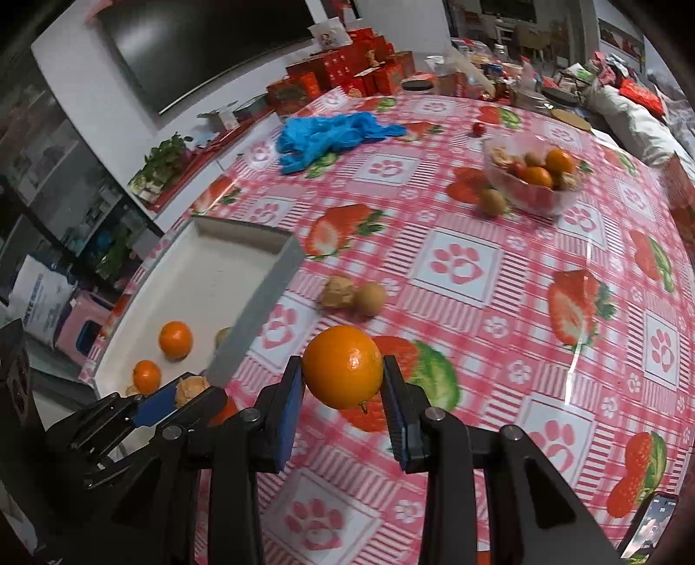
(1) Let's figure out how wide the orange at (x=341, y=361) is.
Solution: 1.3 in
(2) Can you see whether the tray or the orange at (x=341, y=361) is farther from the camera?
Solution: the tray
